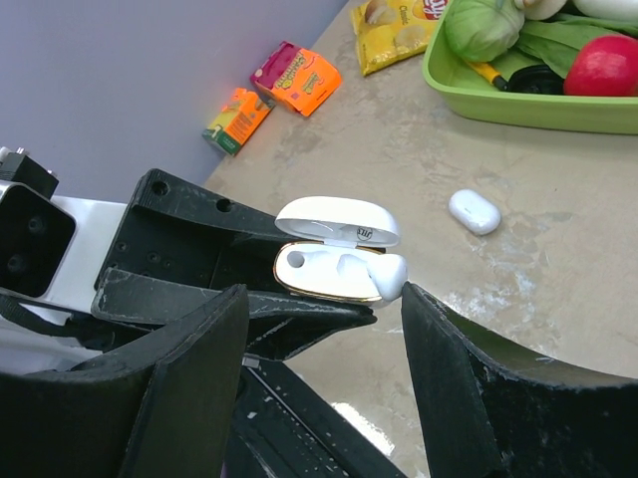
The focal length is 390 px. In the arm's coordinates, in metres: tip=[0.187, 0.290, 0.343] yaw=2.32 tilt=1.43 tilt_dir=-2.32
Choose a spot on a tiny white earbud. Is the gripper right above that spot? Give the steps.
Tiny white earbud: pixel (386, 268)
Where the gripper would land: (343, 309)
Gap right in the picture ≈ 0.024 m
Gap up in the picture ≈ 0.008 m
Picture right, in the arm's axes = (cos(yaw), sin(yaw)) = (cos(2.32), sin(2.32)) = (-0.681, 0.732)
Picture up, in the arm's axes = (-sin(yaw), cos(yaw)) = (-0.732, -0.681)
Move = gap right · picture right + gap up · picture up = 0.024 · (-0.681, 0.732) + 0.008 · (-0.732, -0.681) = (-0.022, 0.012) m
Goal = tip + move = (0.187, 0.290) + (-0.022, 0.012) = (0.165, 0.302) m
Distance to move = √((-0.022)² + 0.012²) = 0.025 m
Lined up (within 0.02 m)? 0.025 ≥ 0.02, so no
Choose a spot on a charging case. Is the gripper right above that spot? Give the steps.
Charging case: pixel (340, 226)
Where the gripper would land: (343, 309)
Gap right in the picture ≈ 0.008 m
Gap up in the picture ≈ 0.028 m
Picture right, in the arm's axes = (cos(yaw), sin(yaw)) = (cos(2.32), sin(2.32)) = (-0.681, 0.732)
Picture up, in the arm's axes = (-sin(yaw), cos(yaw)) = (-0.732, -0.681)
Move = gap right · picture right + gap up · picture up = 0.008 · (-0.681, 0.732) + 0.028 · (-0.732, -0.681) = (-0.026, -0.013) m
Goal = tip + move = (0.187, 0.290) + (-0.026, -0.013) = (0.161, 0.277) m
Distance to move = √((-0.026)² + (-0.013)²) = 0.029 m
Lined up (within 0.02 m)? 0.029 ≥ 0.02, so no
